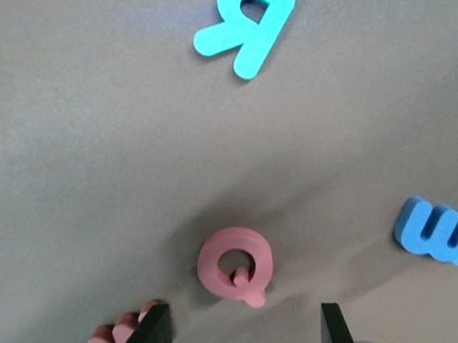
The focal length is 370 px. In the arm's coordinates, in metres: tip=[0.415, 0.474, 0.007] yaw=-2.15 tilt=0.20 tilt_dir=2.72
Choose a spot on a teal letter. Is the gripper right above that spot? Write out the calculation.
Teal letter: at (246, 19)
Going straight down, the gripper lands at: (245, 302)
Gap right in the image: about 0.004 m
Gap up in the image: about 0.121 m
Image right, in the arm's axes = (cos(yaw), sin(yaw)) = (cos(-2.15), sin(-2.15)) = (-0.547, -0.837)
Image up, in the arm's axes = (-sin(yaw), cos(yaw)) = (0.837, -0.547)
Move = gap right * image right + gap up * image up = 0.004 * (-0.547, -0.837) + 0.121 * (0.837, -0.547) = (0.099, -0.070) m
Target = tip + move = (0.415, 0.474) + (0.099, -0.070) = (0.514, 0.404) m
Length of the move = sqrt(0.099^2 + (-0.070)^2) = 0.121 m
Lined up (within 0.02 m)? 0.121 >= 0.02, so no
